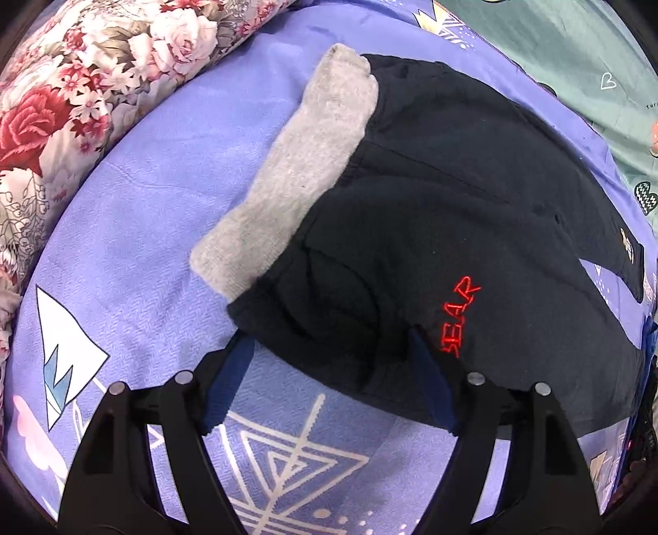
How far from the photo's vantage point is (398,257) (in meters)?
0.124

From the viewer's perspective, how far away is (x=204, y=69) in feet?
0.579

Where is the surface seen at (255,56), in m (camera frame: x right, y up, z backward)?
(-0.075, 0.216, -0.191)

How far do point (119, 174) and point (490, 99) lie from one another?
32.8cm

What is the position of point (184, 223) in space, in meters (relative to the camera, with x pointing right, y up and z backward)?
(-0.084, 0.024, -0.132)

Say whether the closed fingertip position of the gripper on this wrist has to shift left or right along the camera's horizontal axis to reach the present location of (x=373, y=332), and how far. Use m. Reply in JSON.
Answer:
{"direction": "right", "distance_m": 0.022}

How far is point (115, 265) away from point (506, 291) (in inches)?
9.39

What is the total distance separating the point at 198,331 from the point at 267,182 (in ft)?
0.290

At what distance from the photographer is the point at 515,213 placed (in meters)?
0.139

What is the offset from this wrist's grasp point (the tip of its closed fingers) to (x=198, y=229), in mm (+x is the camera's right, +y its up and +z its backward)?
(-75, 54, -2)

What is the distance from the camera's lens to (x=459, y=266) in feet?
0.415

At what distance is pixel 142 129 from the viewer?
5.48 inches

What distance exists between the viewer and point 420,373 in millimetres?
91

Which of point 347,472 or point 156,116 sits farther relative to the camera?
point 156,116

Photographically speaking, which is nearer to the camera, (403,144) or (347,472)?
(347,472)

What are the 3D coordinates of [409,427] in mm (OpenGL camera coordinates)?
(46, -92, -116)

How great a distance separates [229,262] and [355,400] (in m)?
0.094

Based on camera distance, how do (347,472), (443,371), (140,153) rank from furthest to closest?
(140,153), (347,472), (443,371)

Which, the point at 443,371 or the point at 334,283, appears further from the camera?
the point at 334,283

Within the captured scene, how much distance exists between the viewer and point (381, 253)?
12.4 centimetres

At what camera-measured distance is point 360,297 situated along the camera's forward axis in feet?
0.389

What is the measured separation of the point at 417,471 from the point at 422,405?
0.053m

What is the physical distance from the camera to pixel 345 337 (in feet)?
0.372

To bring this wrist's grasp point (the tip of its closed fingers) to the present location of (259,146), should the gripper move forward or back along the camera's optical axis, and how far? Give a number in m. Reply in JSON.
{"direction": "forward", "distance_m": 0.024}

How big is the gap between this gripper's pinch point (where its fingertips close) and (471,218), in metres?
0.107

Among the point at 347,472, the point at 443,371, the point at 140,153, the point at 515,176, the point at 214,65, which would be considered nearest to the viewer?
the point at 443,371

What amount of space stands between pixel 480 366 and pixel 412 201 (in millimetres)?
100
